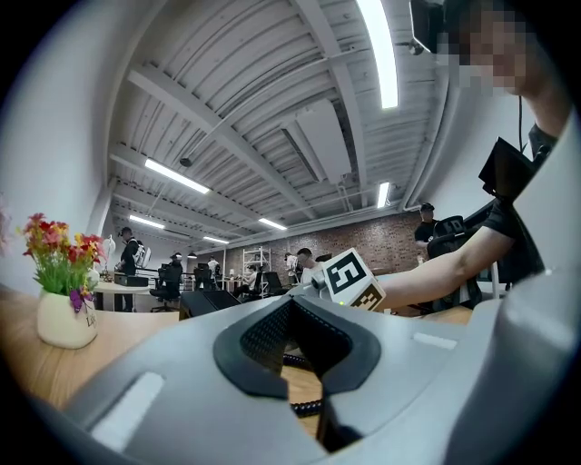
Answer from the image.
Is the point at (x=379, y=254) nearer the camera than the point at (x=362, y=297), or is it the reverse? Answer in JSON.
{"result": "point at (x=362, y=297)"}
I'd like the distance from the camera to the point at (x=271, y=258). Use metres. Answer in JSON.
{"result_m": 4.93}
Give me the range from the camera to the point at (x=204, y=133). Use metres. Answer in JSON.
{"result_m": 1.67}
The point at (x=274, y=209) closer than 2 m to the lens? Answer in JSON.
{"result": false}
